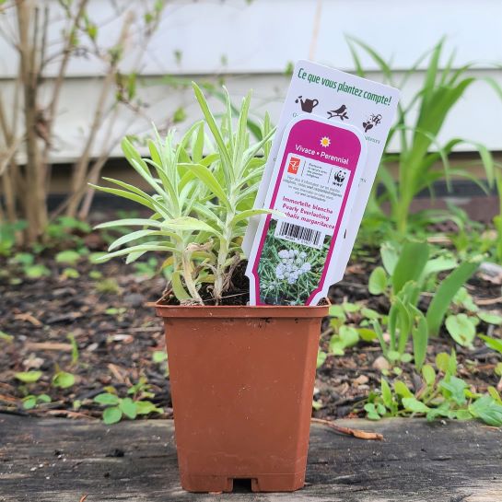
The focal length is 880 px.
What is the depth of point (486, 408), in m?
0.548
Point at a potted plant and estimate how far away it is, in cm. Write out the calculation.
Location: (212, 311)
Edge pixels: (195, 85), (259, 488)
Apparent size = sqrt((259 - 195)^2 + (488 - 85)^2) = 408 px
Physical size: about 22.1 cm
Depth = focal length * physical size / apparent size = 880 * 22.1 / 408 = 47.7 cm
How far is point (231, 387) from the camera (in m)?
0.472
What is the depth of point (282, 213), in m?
0.455
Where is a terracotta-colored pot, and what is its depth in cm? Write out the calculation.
Location: (242, 393)
Edge pixels: (229, 491), (242, 307)
Apparent size = sqrt((242 - 229)^2 + (491 - 307)^2) = 184 px
Physical size: about 9.9 cm
Depth = focal length * physical size / apparent size = 880 * 9.9 / 184 = 47.3 cm
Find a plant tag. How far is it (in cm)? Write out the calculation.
Location: (342, 114)
Edge pixels: (279, 302), (351, 75)
Apparent size = sqrt((351 - 279)^2 + (302 - 75)^2) = 238 px
Physical size: about 12.4 cm
Depth = focal length * physical size / apparent size = 880 * 12.4 / 238 = 45.8 cm
